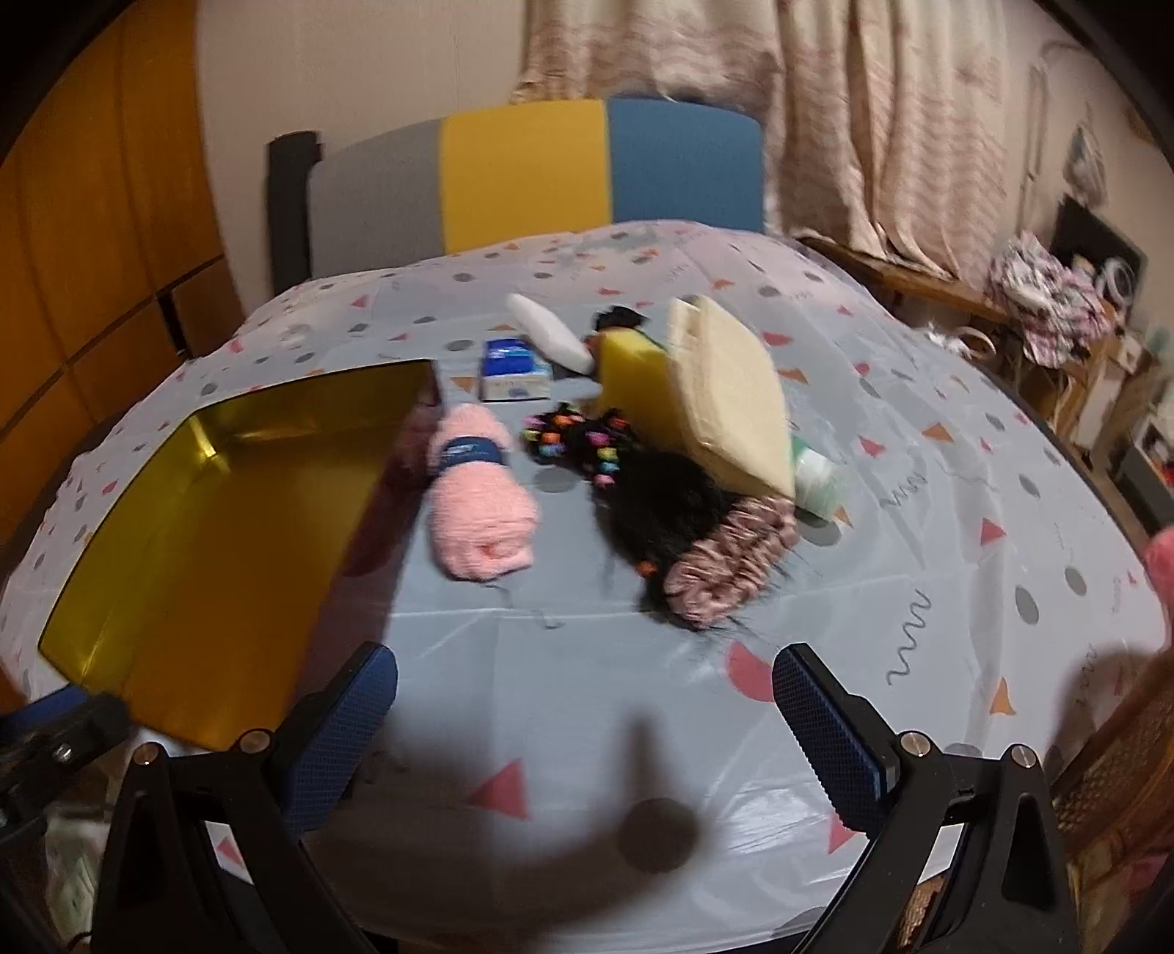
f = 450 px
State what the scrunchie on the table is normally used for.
It is normally used to tie back hair.
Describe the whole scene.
A gripper with two blue-padded fingers reaches over a table covered with a patterned plastic cloth. An open metallic container sits on the left, and a rolled towel, hair accessories, a sponge-like block and other small items are gathered near the middle. Behind the table are a multicoloured padded backrest, curtains and wooden panels.
how wide is the pink towel roll near (479, 507), more than 1.4 in? Yes or no?
yes
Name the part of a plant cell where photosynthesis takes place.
The chloroplast
In this image, which is closer: the pink towel roll near (479, 507) or the gold tin near (221, 514)?
the pink towel roll
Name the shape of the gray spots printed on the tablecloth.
Round or oval
